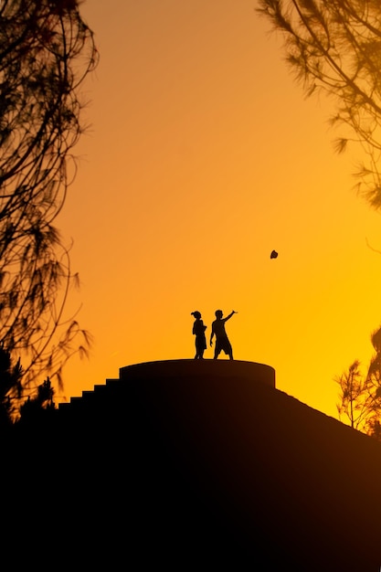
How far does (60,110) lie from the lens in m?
11.1

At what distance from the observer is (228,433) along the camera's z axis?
18.1m

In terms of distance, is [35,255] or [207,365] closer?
[35,255]

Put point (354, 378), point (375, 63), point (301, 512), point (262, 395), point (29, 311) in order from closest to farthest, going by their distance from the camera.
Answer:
1. point (29, 311)
2. point (375, 63)
3. point (301, 512)
4. point (262, 395)
5. point (354, 378)

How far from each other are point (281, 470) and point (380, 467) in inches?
128

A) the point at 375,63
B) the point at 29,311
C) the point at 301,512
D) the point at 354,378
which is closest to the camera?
the point at 29,311

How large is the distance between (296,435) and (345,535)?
153 inches

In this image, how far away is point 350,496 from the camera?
16.7m

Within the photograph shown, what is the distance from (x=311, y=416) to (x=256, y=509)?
5.81 meters

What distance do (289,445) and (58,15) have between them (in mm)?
10641

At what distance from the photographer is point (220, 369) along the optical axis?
21.2 meters

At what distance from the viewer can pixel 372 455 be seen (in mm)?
19594

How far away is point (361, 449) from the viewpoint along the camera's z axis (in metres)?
19.8

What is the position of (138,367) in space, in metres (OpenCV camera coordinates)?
(-1.34, 2.10, 21.44)

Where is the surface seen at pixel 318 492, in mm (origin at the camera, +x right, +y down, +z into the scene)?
(2512, 4065, 16391)

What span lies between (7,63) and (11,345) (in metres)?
3.65

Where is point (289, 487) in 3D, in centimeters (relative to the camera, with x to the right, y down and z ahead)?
(193, 395, 1634)

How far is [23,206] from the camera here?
1027 centimetres

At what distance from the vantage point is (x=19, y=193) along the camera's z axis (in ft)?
33.5

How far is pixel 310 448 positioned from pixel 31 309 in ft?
32.7

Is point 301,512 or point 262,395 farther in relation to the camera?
point 262,395

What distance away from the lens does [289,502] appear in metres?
15.8

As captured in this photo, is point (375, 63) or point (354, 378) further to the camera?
point (354, 378)
